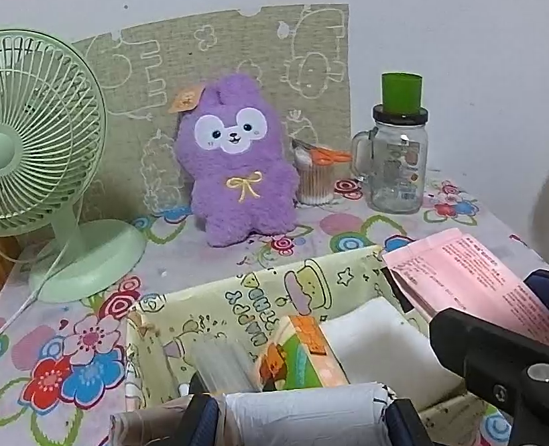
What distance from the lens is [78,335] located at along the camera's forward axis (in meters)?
0.40

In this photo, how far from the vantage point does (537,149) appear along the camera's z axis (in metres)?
0.71

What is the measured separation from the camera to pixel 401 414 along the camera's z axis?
93 mm

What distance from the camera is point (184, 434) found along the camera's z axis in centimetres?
8.6

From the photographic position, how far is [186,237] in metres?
0.55

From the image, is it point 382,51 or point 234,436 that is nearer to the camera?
point 234,436

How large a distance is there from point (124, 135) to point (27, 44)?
0.875 feet

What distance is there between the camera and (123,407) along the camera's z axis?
0.31 m

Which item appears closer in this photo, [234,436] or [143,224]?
[234,436]

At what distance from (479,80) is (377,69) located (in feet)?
0.65

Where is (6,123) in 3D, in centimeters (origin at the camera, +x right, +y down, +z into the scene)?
(-24.1, -10.1, 31.0)

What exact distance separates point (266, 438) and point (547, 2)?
2.764 ft

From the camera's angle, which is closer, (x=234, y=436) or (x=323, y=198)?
(x=234, y=436)

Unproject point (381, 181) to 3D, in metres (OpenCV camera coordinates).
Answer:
(0.139, -0.057, 0.533)

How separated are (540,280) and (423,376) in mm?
111

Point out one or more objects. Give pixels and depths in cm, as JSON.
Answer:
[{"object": "green fan", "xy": [6, 152], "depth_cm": 31.8}, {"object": "yellow cartoon-print fabric bin", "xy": [253, 292], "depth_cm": 29.4}, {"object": "orange-green tissue pack", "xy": [301, 359], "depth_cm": 22.0}, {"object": "purple plush toy", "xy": [236, 159], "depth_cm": 49.8}, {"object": "pink packet", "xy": [468, 272], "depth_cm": 12.9}, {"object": "white folded cloth", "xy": [381, 339], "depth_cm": 24.1}]

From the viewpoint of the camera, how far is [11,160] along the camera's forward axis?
32.5 centimetres

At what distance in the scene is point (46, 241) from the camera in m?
0.59
